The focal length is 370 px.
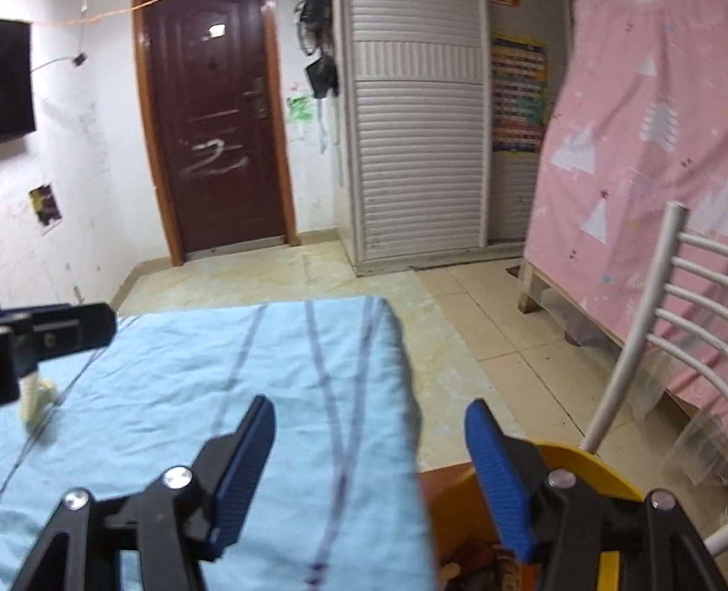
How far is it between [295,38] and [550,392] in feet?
7.540

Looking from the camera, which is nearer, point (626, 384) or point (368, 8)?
point (626, 384)

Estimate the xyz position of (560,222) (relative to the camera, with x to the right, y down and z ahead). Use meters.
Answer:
(0.757, -0.291, 1.279)

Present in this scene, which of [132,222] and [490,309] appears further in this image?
[132,222]

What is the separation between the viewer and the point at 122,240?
6.853 feet

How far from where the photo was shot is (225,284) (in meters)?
2.059

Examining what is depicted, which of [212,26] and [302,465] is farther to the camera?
[212,26]

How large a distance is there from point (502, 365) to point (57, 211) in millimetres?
2169

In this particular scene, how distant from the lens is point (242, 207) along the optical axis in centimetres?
234.9

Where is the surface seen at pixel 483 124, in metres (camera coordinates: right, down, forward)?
(0.624, -0.909, 1.742)

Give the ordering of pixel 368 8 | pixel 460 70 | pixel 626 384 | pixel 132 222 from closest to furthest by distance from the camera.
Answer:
pixel 626 384 < pixel 368 8 < pixel 460 70 < pixel 132 222

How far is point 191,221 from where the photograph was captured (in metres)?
2.312

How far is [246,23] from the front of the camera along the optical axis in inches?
69.53

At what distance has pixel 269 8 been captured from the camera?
1.702 metres

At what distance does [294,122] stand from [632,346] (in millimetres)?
2206

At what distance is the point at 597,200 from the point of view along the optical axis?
1.087 meters

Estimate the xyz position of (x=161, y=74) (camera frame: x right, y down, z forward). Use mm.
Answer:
(-1278, -1422, 1791)

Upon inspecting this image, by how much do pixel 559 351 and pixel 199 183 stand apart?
7.503ft

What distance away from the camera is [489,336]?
1512mm

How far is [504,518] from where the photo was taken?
0.073m

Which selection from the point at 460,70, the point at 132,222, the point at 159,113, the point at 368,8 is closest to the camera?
the point at 368,8

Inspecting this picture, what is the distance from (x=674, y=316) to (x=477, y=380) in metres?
0.986

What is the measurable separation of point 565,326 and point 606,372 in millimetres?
291
